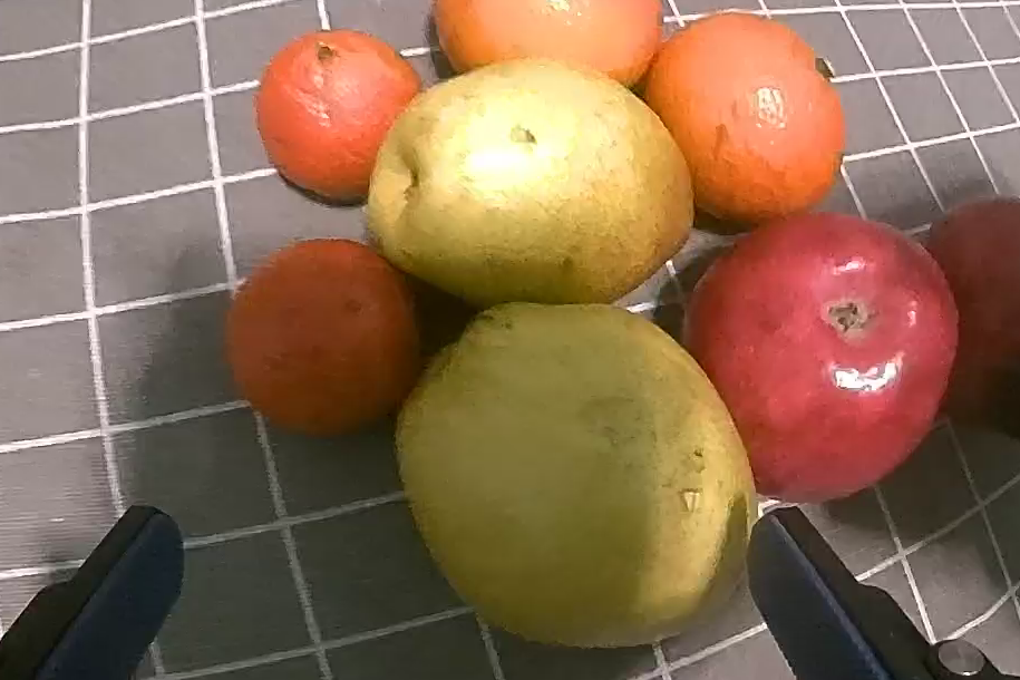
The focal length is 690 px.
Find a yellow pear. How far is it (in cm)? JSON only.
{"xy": [518, 182], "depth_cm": 13.0}
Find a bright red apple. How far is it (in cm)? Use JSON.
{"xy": [822, 332], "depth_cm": 13.1}
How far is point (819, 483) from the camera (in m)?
0.140
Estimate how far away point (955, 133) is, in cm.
21.8
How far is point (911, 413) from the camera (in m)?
0.129
